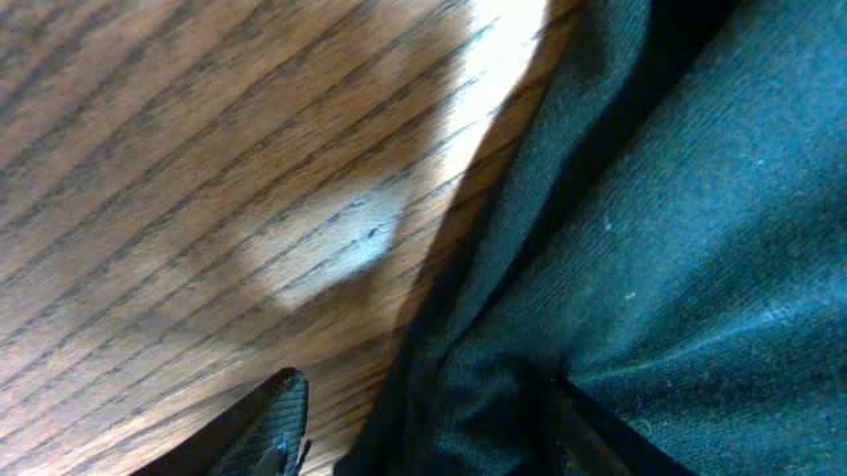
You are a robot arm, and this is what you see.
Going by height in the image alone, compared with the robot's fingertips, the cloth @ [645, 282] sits higher.
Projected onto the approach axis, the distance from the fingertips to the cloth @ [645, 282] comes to 0.009 m.
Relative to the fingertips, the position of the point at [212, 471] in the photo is lower.
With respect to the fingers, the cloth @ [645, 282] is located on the right.
